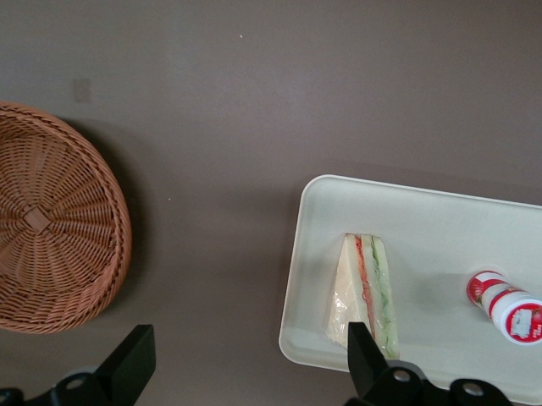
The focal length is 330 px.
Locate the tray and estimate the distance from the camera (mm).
x=423, y=228, 411 millimetres

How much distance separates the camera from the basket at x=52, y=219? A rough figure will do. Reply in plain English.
The depth at the basket at x=52, y=219 is 439 millimetres.

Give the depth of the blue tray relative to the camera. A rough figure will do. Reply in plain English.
This photo doesn't show any blue tray.

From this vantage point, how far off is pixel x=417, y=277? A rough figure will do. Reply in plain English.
The distance from the camera to pixel x=417, y=277 is 422 millimetres.

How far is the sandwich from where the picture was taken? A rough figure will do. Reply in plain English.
The sandwich has a depth from the camera of 371 millimetres.

